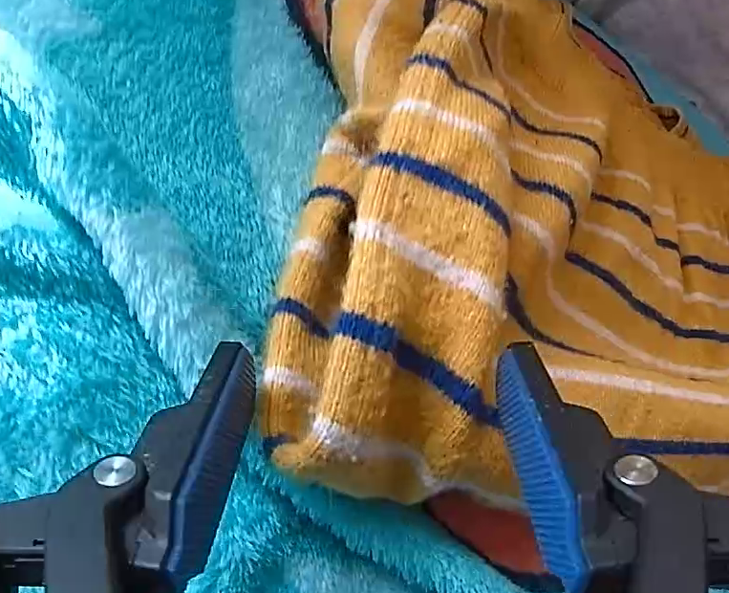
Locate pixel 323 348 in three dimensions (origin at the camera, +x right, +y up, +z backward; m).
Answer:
(-0.010, -0.013, -0.141)

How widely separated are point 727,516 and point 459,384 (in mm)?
75

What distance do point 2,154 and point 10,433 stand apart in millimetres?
68

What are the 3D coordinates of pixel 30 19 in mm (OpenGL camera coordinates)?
(-105, 80, -145)

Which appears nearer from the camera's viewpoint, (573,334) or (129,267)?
(129,267)

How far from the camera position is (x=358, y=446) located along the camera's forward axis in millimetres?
128

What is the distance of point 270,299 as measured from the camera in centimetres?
16.5

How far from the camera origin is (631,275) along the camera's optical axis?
9.00 inches

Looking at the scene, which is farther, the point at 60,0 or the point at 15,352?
the point at 60,0

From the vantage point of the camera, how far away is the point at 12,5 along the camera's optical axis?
0.467 ft

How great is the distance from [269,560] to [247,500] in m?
0.016

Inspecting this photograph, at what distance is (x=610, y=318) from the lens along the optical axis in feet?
0.703

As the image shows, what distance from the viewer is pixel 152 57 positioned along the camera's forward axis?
0.552ft

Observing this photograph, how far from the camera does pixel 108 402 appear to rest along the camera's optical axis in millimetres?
127

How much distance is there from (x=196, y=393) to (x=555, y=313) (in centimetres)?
13.3

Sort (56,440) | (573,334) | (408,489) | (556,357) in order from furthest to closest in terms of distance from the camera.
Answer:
(573,334), (556,357), (408,489), (56,440)

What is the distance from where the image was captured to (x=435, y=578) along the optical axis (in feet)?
0.482

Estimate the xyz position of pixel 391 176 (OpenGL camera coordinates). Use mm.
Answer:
(7, 31, -151)

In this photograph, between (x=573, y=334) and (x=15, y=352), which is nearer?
(x=15, y=352)

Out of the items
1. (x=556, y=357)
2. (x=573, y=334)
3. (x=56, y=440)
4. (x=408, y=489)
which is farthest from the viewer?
(x=573, y=334)

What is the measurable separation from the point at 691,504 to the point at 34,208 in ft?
0.481

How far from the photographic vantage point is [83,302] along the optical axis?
0.131 metres
